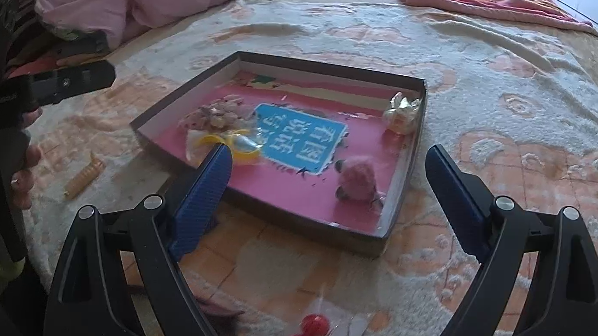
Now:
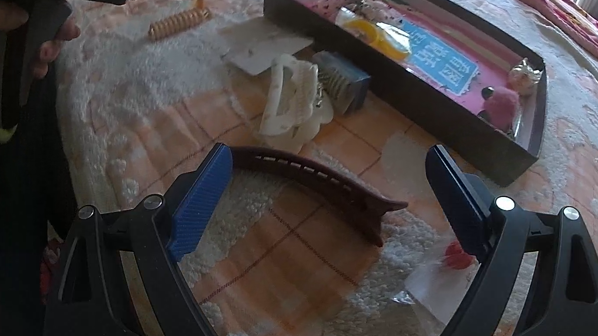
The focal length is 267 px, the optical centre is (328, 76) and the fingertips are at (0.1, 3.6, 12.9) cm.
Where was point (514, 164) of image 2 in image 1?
[368, 245]
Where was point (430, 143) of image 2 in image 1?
[283, 240]
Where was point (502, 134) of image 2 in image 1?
[339, 228]
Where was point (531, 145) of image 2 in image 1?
[396, 212]
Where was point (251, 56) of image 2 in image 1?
[130, 202]
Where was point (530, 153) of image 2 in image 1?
[377, 235]
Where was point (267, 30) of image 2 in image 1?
[144, 167]
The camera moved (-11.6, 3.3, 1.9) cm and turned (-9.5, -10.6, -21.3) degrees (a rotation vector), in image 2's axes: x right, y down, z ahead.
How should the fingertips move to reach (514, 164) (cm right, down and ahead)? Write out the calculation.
In image 1: (368, 245)
Lens distortion: too large to triangulate
Estimated depth ≈ 14.8 cm
Right of the camera ≈ 13.3 cm
Down from the camera ≈ 6.2 cm
Offset = (right, down, depth) - fingertips = (13.3, 6.2, 14.8) - (0.1, 3.6, 12.9) = (13.2, 2.6, 1.9) cm
Between the fingers? no
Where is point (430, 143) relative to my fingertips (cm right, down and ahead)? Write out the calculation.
In image 1: (283, 240)
Lens distortion: too large to triangulate
Estimated depth ≈ 18.4 cm
Right of the camera ≈ 7.7 cm
Down from the camera ≈ 5.0 cm
Offset = (right, down, depth) - fingertips = (7.7, 5.0, 18.4) - (0.1, 3.6, 12.9) = (7.6, 1.4, 5.5) cm
Between the fingers? no
